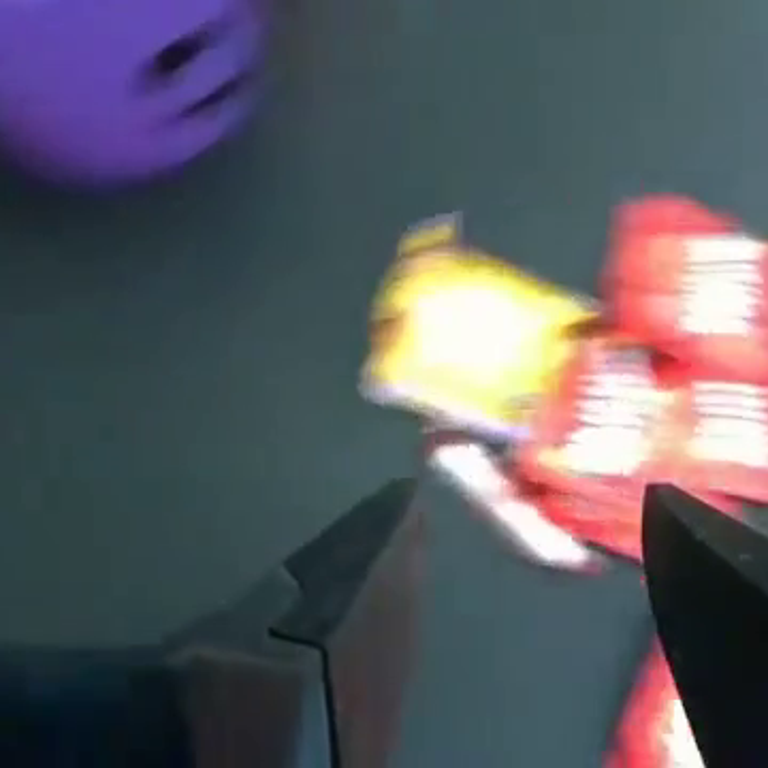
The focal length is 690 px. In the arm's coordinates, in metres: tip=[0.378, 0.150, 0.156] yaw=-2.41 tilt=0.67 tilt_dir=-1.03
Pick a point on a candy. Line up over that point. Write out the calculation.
Candy: pixel (643, 406)
Where the gripper would land: (439, 560)
Gap right in the picture ~ 0.080 m
Gap up in the picture ~ 0.062 m
Picture right, in the arm's axes = (cos(yaw), sin(yaw)) = (cos(-2.41), sin(-2.41)) = (-0.744, -0.668)
Picture up, in the arm's axes = (-sin(yaw), cos(yaw)) = (0.668, -0.744)
Move = gap right * picture right + gap up * picture up = 0.080 * (-0.744, -0.668) + 0.062 * (0.668, -0.744) = (-0.018, -0.100) m
Goal = tip + move = (0.378, 0.150) + (-0.018, -0.100) = (0.360, 0.050) m
Length of the move = sqrt((-0.018)**2 + (-0.100)**2) = 0.102 m
Lined up already (within 0.02 m)? 0.102 >= 0.02, so no
